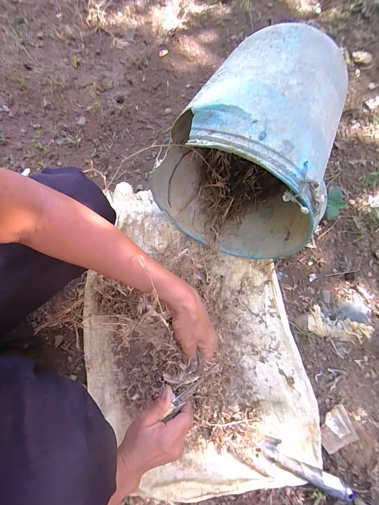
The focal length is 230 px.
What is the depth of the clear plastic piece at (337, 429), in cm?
47.3
